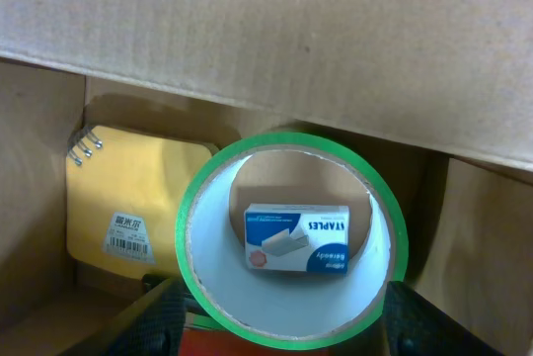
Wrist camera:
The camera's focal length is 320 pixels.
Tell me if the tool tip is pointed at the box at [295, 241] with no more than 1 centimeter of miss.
no

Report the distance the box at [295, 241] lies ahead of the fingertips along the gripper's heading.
Approx. 2 inches.

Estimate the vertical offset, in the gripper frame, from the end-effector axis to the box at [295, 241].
Down 1 inch.

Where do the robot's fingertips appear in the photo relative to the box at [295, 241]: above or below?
The robot's fingertips appear below the box at [295, 241] in the photo.

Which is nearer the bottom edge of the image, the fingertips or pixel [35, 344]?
Pixel [35, 344] is closer to the bottom edge than the fingertips.

